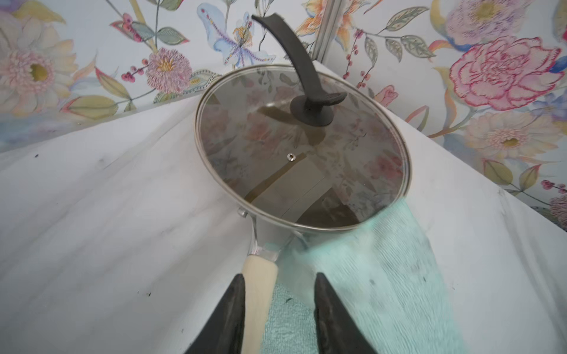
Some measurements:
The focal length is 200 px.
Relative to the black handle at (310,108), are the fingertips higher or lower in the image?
Lower.
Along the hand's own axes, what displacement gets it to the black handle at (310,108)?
Right: 3.8 centimetres, up: 4.2 centimetres and forward: 19.9 centimetres.
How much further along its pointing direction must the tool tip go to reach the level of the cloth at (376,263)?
Roughly 4.8 centimetres.
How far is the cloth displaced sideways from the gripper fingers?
Right: 7.6 centimetres.
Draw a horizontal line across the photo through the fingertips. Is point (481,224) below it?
No.
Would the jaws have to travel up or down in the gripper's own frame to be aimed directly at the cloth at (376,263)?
Down.
